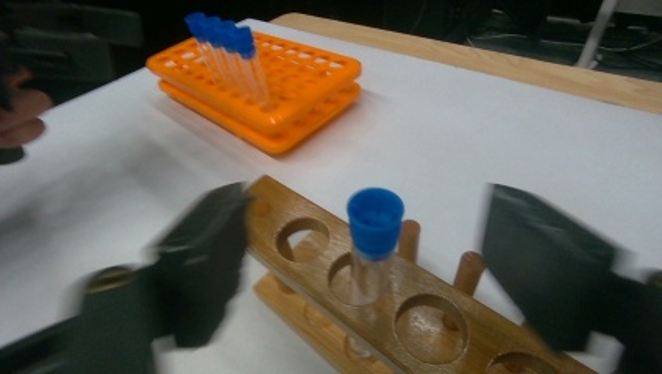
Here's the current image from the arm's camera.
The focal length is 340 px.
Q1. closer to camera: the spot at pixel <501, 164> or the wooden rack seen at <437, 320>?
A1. the wooden rack seen at <437, 320>

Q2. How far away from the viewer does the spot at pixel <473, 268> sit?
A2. 13.7 cm

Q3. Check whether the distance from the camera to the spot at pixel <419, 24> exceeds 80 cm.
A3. yep

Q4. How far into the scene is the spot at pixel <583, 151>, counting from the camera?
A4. 27.3 cm

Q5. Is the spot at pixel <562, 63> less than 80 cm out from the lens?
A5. nope

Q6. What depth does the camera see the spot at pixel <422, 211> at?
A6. 25.2 cm

